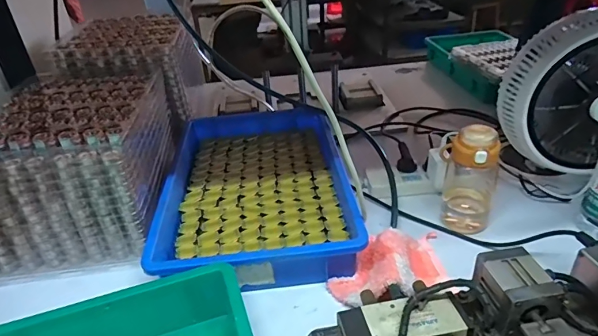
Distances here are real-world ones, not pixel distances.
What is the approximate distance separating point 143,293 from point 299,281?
0.199 meters

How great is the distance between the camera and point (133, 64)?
31.89 inches

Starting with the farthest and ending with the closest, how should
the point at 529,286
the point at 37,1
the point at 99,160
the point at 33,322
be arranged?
the point at 37,1, the point at 99,160, the point at 33,322, the point at 529,286

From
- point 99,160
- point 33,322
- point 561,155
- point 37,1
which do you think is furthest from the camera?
point 37,1

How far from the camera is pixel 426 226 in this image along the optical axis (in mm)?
652

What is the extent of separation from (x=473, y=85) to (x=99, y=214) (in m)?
0.852

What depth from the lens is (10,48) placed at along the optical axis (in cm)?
74.7

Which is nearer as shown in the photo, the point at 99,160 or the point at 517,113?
the point at 99,160

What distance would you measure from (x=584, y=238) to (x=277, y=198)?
427mm

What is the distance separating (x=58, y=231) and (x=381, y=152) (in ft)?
1.787

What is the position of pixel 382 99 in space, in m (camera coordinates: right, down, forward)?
(0.205, -0.170, 1.005)

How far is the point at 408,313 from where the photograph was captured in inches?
16.19

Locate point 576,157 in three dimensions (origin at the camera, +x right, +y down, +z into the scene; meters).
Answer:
(0.442, -0.016, 0.651)

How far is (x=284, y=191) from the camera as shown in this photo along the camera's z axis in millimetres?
692

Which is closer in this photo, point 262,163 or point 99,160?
point 99,160

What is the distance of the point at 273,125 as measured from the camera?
0.875m

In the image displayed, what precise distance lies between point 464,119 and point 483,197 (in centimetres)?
29.7

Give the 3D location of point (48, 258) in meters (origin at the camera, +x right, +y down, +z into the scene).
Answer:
(-0.377, 0.137, 0.615)

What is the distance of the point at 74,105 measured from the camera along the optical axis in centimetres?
65.8

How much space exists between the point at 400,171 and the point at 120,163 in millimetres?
474

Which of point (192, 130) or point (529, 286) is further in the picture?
point (192, 130)

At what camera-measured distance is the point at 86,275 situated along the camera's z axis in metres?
0.601

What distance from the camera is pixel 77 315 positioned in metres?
0.458
